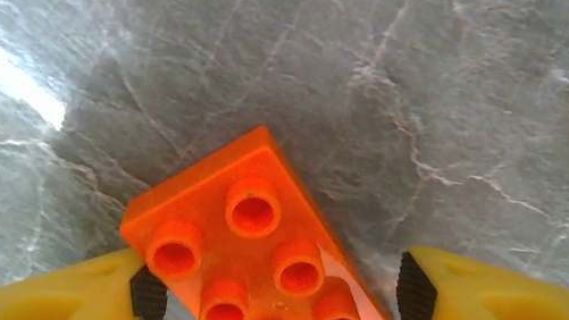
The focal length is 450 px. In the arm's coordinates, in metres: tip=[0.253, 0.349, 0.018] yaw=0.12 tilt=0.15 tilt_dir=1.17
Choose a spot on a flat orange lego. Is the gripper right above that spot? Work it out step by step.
Flat orange lego: at (253, 268)
Where the gripper would land: (282, 266)
Gap right in the picture ≈ -0.006 m
Gap up in the picture ≈ 0.006 m
Picture right, in the arm's axes = (cos(yaw), sin(yaw)) = (cos(0.12), sin(0.12)) = (0.993, 0.120)
Picture up, in the arm's axes = (-sin(yaw), cos(yaw)) = (-0.120, 0.993)
Move = gap right × picture right + gap up × picture up = -0.006 × (0.993, 0.120) + 0.006 × (-0.120, 0.993) = (-0.007, 0.005) m
Goal = tip + move = (0.253, 0.349) + (-0.007, 0.005) = (0.246, 0.354) m
Length of the move = √((-0.007)² + 0.005²) = 0.009 m
Lined up (within 0.02 m)? 0.009 < 0.02, so yes
